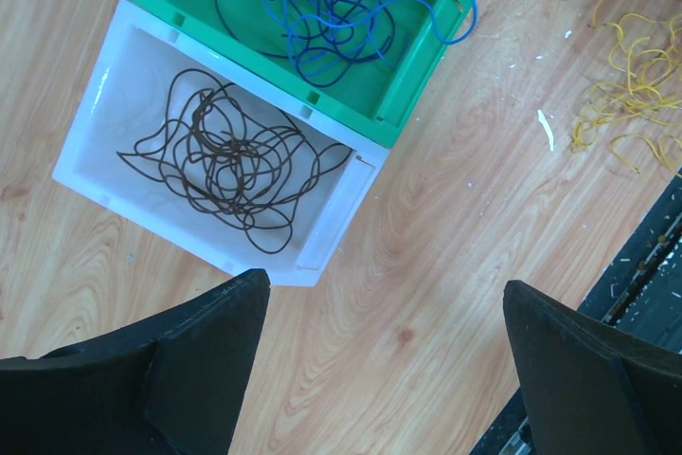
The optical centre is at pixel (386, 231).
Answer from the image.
### Give me the position of the white scrap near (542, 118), taking the gripper's closed fingertip point as the reference, in inches along the camera axes (x right, y down, z forward).
(4.9, -4.3, 6.8)

